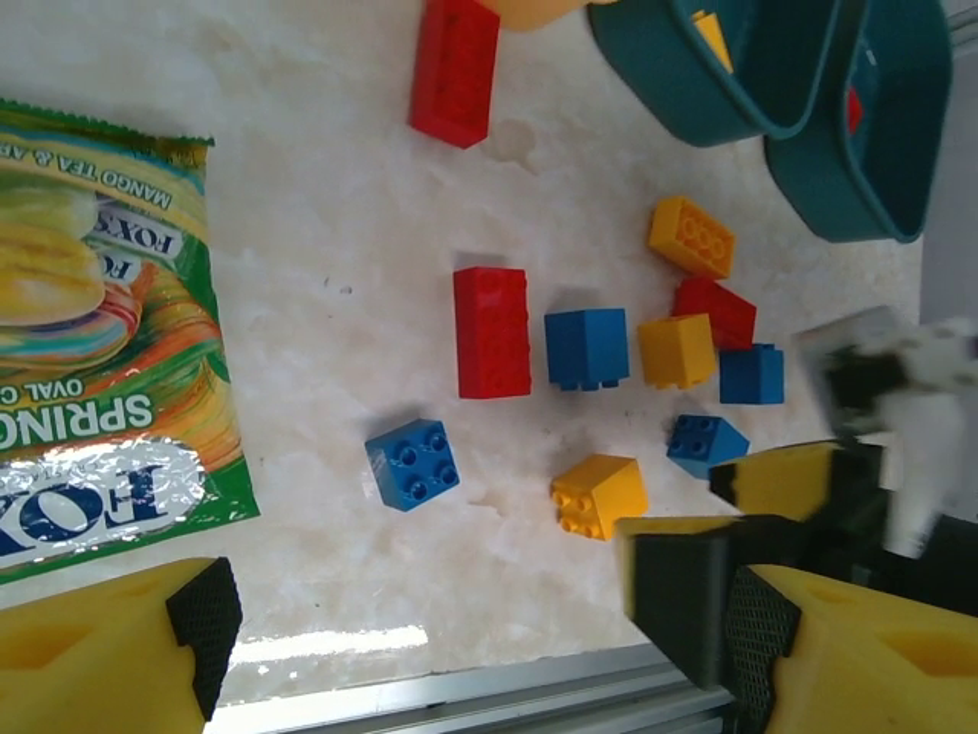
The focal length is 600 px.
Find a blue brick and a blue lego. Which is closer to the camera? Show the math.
Blue brick: pixel (413, 462), depth ≈ 26.0 cm
Blue lego: pixel (586, 340), depth ≈ 31.2 cm
Depths: 26.0 < 31.2
Closer: blue brick
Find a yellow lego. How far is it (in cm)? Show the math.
Position in the image: (688, 236)
Edges: (678, 265), (708, 216)
Size in pixels = √((708 - 678)² + (265 - 216)²) = 57 px
Physical size ≈ 3.7 cm
Distance from the camera = focal length × physical size / size in pixels = 600 × 3.7 / 57 = 38.9 cm
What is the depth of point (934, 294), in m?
0.728
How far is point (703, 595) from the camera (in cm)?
20.1
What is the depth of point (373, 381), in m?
0.275
